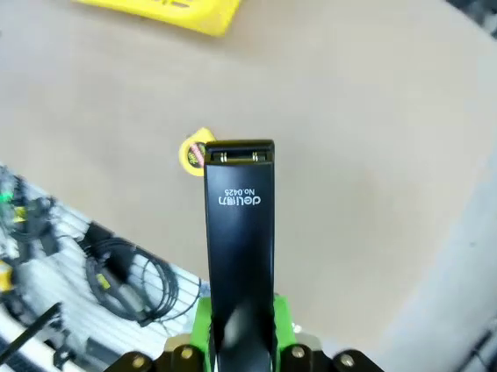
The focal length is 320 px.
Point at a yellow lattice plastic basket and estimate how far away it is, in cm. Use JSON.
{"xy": [208, 17], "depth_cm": 39.6}
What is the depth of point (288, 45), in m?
0.406
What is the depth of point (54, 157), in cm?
50.8
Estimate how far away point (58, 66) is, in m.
0.461
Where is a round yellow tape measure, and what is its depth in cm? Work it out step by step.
Position in the image: (192, 148)
Edge pixels: (188, 172), (203, 127)
Size in the image = √((203 - 188)² + (172 - 127)²) = 47 px
Physical size ≈ 6.8 cm
Distance from the camera = focal length · physical size / size in the image = 320 · 6.8 / 47 = 46.3 cm
